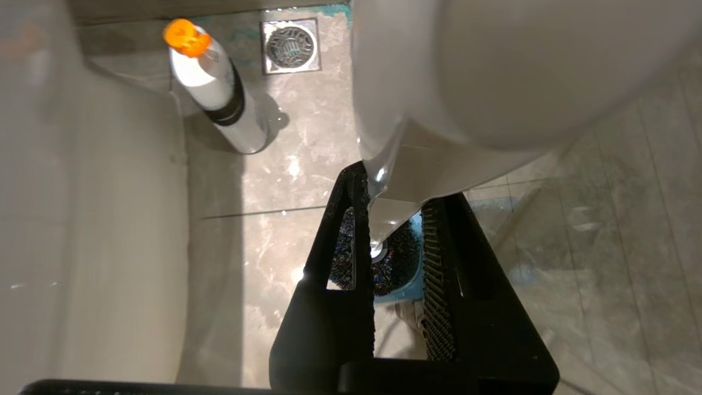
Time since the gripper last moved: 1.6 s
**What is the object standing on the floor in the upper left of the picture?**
It is a white bottle with an orange cap and a black band.

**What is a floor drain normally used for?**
It lets water on the floor flow away.

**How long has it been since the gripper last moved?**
1.6 s

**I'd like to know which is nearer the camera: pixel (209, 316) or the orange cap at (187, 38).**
orange cap at (187, 38)

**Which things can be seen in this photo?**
A bottle, a drain, a dark-bristled brush, a tiled floor and black gripper jaws

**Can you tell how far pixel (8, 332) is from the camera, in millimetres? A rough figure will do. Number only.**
240

